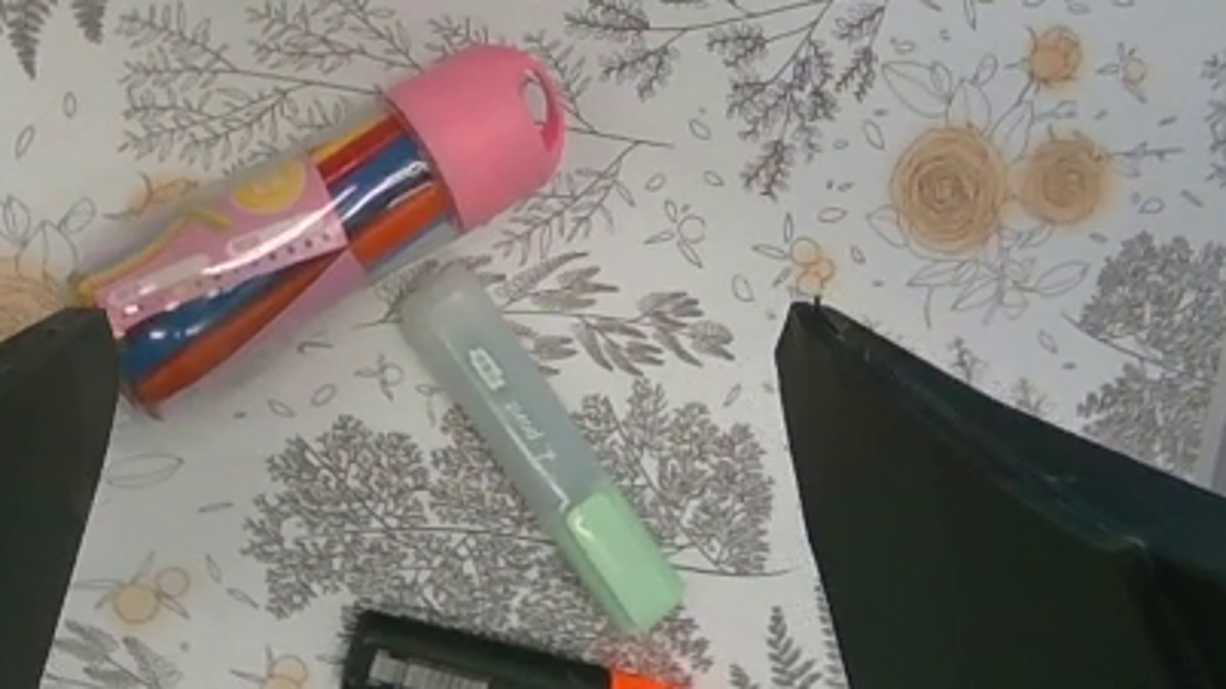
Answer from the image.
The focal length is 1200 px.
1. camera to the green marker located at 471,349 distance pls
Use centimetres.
32.6 centimetres.
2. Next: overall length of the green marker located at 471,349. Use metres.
0.115 metres.
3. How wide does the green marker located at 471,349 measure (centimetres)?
2.3 centimetres.
